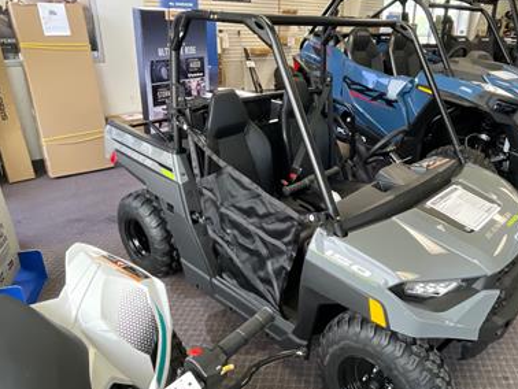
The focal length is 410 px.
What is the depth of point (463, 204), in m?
1.676
